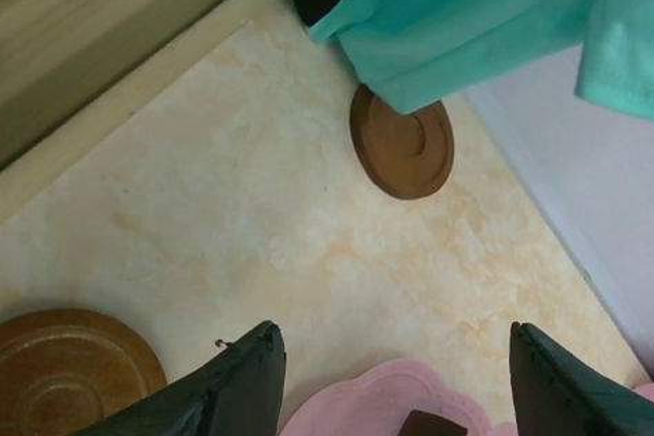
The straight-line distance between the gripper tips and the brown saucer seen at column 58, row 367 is 0.23 m.
